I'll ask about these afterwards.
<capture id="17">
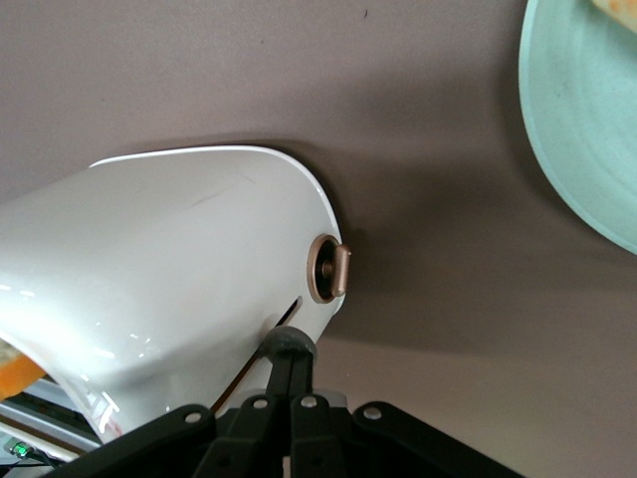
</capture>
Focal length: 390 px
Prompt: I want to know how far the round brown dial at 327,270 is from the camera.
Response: 8.6 in

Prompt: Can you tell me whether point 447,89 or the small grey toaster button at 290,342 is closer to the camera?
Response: the small grey toaster button at 290,342

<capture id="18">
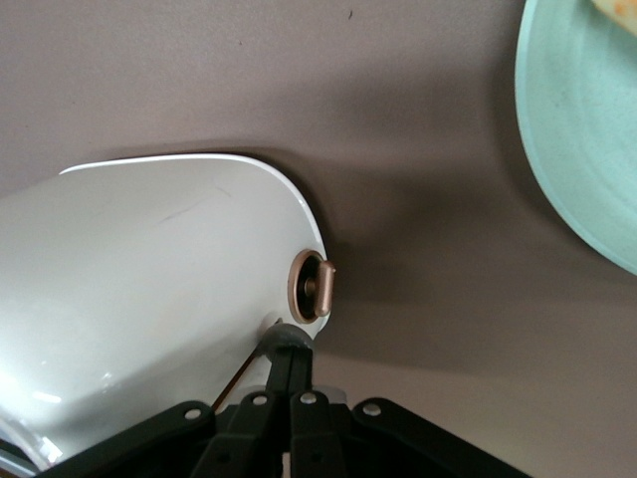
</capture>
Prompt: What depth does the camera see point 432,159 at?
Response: 7.4 in

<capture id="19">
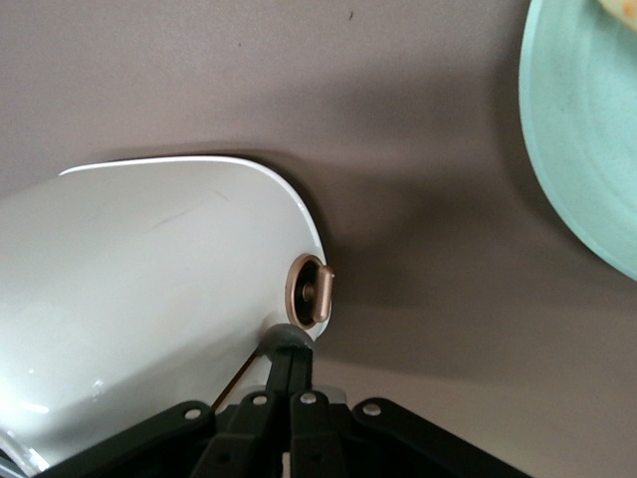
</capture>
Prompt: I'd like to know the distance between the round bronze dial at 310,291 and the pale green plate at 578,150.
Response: 5.3 in

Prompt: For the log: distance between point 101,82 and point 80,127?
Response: 1.9 in

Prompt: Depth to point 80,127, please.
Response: 10.7 in

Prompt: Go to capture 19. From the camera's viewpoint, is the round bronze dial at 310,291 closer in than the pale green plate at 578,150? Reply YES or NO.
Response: NO

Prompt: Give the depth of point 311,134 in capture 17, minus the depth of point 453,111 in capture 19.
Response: 2.3 in

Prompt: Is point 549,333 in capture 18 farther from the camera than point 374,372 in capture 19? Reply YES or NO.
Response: NO

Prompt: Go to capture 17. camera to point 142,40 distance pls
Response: 9.6 in

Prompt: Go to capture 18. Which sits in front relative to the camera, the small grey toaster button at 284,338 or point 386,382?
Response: the small grey toaster button at 284,338

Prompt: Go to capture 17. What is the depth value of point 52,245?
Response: 5.6 in

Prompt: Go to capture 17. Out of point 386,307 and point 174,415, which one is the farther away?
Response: point 386,307

